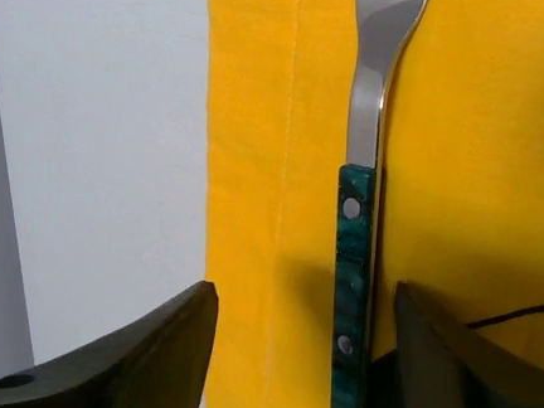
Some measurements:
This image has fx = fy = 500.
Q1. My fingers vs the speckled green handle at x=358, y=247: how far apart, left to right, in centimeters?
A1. Right by 1.6 centimetres

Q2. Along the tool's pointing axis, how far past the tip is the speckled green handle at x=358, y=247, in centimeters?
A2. 0.9 centimetres

